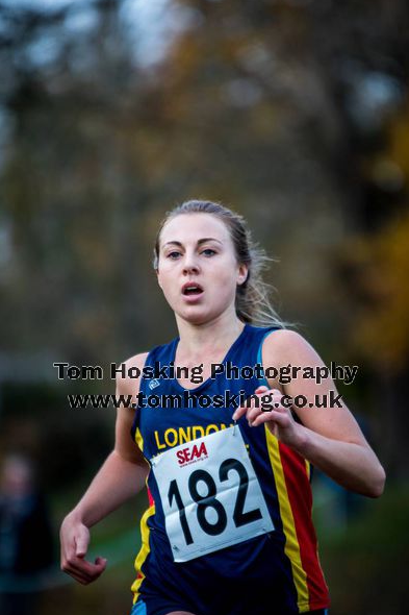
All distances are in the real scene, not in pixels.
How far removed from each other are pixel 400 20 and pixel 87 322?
1087 inches

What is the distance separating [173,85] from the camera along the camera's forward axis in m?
33.2

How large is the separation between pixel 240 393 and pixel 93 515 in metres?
1.12

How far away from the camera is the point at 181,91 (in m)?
33.3

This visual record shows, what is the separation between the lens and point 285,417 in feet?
17.5

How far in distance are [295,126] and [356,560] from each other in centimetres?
1287

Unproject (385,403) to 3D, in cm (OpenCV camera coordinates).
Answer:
(372, 198, 3590)

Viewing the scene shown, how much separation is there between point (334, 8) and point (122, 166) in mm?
9547

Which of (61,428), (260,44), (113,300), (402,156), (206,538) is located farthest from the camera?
(113,300)

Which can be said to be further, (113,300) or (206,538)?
(113,300)

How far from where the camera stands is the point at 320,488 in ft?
106

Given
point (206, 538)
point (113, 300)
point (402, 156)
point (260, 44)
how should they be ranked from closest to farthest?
1. point (206, 538)
2. point (402, 156)
3. point (260, 44)
4. point (113, 300)

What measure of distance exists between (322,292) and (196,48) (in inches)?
498

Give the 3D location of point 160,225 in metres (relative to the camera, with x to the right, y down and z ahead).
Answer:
(-0.19, -0.36, 7.69)

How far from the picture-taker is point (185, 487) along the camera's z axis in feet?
21.3

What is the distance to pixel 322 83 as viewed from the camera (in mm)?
31730

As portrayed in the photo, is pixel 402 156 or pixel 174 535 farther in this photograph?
pixel 402 156

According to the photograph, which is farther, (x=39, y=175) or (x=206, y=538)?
(x=39, y=175)

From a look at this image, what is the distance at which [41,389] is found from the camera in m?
48.6

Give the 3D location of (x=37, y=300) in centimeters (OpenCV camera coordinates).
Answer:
(-496, -20, 5204)

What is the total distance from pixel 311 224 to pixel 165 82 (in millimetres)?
9284

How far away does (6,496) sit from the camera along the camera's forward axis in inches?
669

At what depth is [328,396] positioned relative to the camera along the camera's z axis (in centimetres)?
626
